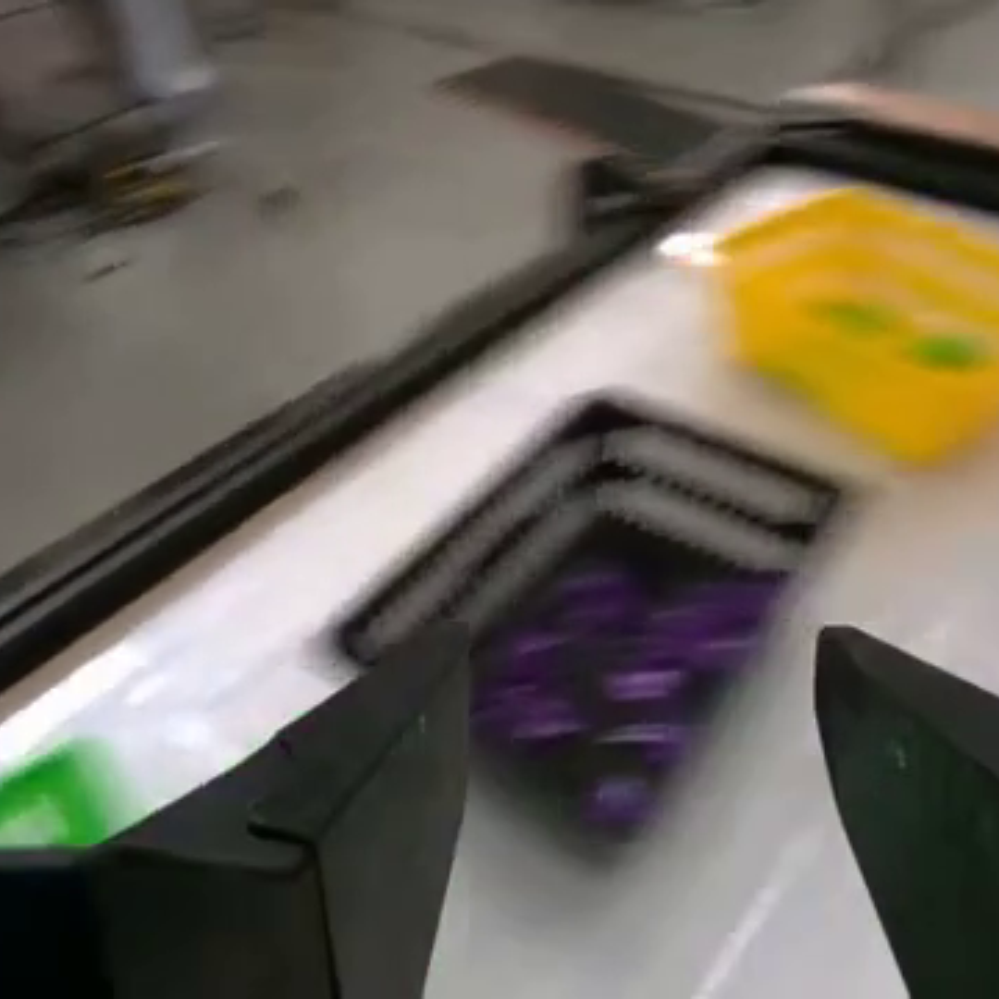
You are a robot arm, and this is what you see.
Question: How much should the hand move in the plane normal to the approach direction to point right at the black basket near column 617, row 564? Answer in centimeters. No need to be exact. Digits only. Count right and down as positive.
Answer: 1, 8

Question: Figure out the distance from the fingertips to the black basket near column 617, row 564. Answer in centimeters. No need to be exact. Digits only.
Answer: 24

